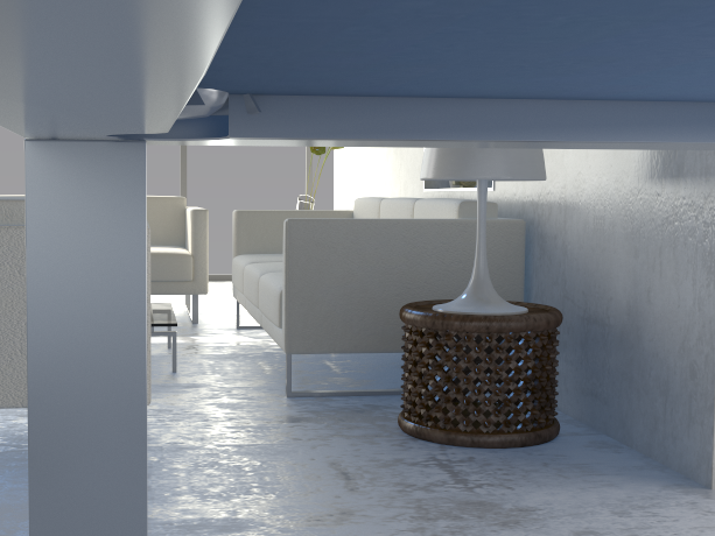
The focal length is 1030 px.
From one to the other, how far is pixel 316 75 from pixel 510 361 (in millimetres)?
2135

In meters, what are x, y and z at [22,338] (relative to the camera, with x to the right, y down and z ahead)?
(-0.79, 0.17, 2.40)

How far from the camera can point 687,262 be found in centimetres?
255

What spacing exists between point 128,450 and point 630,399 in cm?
216

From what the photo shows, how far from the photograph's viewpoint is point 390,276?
3394mm

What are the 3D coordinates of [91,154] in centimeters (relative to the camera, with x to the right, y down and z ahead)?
(-23, -10, 86)

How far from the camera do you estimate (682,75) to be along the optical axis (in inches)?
28.7

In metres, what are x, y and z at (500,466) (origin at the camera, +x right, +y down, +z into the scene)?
(0.35, 0.49, 2.60)

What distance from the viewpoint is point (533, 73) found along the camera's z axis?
72 cm

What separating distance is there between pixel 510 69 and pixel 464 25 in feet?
0.62

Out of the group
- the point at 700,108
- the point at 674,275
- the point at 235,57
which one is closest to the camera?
the point at 235,57

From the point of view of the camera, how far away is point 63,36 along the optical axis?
30cm

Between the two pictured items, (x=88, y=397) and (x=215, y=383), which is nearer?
(x=88, y=397)

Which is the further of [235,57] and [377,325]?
[377,325]

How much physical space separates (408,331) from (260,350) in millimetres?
1610

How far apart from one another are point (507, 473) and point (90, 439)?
1797 millimetres

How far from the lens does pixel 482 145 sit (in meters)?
0.97

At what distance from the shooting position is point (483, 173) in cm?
278

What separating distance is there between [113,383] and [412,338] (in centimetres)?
206

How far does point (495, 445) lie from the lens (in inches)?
109

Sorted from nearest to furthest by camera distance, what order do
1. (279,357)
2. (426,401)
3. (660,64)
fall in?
1. (660,64)
2. (426,401)
3. (279,357)

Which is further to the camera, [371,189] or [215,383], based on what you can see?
[371,189]

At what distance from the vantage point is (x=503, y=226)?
136 inches
